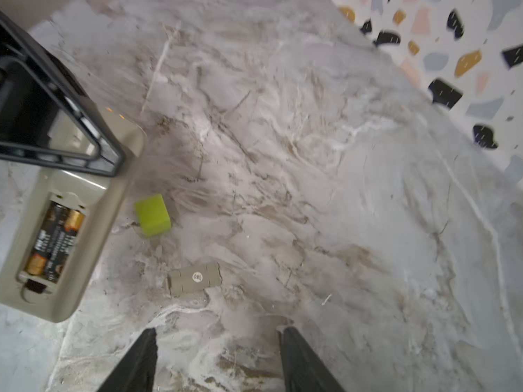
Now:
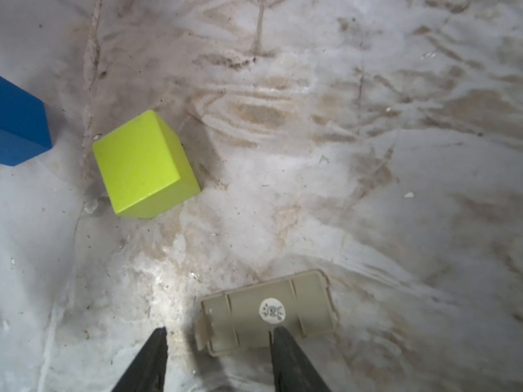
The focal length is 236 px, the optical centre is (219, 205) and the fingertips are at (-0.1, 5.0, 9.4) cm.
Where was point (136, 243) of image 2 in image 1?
[137, 248]
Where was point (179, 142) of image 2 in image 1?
[164, 207]
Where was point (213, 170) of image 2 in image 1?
[177, 220]
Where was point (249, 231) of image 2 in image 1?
[190, 245]
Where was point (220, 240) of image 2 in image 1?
[177, 248]
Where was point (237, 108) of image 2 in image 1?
[189, 197]
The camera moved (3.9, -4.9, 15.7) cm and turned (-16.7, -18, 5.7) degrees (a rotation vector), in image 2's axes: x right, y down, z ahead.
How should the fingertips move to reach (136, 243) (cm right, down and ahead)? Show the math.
In image 1: (137, 248)
Lens distortion: small
Without the rotation = (137, 248) rotated by (16.7, 18, -5.7) degrees = (216, 182)
Disparity in x = 216 - 136 = 80 px
Pixels from centre = 216 - 219 = -3 px
Depth = (focal length · move right - pixels from centre · move ahead) / disparity = (236 · 3.9 - (-3) · 15.7) / 80 = (920.4 - (-47.1)) / 80 = 967.5 / 80 = 12.1 cm
Right of the camera ≈ -4.3 cm
Down from the camera ≈ 1.8 cm
From the fingertips = (right, down, depth) - fingertips = (-4.3, 1.8, 12.1) - (-0.1, 5.0, 9.4) = (-4.2, -3.2, 2.7) cm
Between the fingers? no
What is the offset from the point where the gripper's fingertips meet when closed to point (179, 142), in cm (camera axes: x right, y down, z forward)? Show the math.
In image 1: (164, 207)
Lens distortion: small
Without the rotation = (164, 207) rotated by (16.7, 18, -5.7) degrees = (236, 139)
Disparity in x = 236 - 179 = 57 px
Pixels from centre = 236 - 219 = 17 px
Depth = (focal length · move right - pixels from centre · move ahead) / disparity = (236 · 3.9 - 17 · 15.7) / 57 = (920.4 - 266.9) / 57 = 653.5 / 57 = 11.5 cm
Right of the camera ≈ -1.9 cm
Down from the camera ≈ -2.9 cm
From the fingertips = (right, down, depth) - fingertips = (-1.9, -2.9, 11.5) - (-0.1, 5.0, 9.4) = (-1.8, -7.9, 2.1) cm
Between the fingers? no
